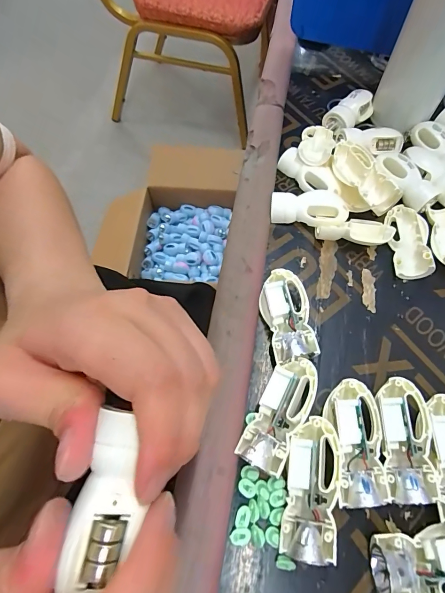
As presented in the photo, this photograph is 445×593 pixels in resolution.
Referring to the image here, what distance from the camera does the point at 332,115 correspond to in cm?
31.0

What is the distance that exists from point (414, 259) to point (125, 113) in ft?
4.704

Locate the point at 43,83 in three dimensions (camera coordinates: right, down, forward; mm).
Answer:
(-999, -1260, 2041)

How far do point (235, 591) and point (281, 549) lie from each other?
1.17 inches

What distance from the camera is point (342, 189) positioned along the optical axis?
0.283 metres

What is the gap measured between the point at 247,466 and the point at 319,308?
11.5cm

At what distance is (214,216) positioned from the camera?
1.015 m

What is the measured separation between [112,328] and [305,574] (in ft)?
0.574

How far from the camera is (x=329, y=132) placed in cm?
31.8

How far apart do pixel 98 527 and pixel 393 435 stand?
16.1 centimetres

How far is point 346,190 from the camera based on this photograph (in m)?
0.282

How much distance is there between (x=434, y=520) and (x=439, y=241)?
7.78 inches

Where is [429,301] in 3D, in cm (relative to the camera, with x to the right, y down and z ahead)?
(17.0, 0.2, 25.9)

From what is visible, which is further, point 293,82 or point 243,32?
point 243,32

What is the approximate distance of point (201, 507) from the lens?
0.210 metres

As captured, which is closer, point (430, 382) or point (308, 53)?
point (430, 382)

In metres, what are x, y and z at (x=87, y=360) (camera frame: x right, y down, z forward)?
(-0.046, 0.020, 0.142)

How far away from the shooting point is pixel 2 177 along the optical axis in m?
0.308

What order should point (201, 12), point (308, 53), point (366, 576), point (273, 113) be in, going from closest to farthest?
point (366, 576), point (273, 113), point (308, 53), point (201, 12)

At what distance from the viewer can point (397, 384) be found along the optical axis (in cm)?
22.3

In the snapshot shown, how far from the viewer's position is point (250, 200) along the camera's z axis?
0.291m

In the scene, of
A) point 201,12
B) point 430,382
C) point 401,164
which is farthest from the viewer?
point 201,12
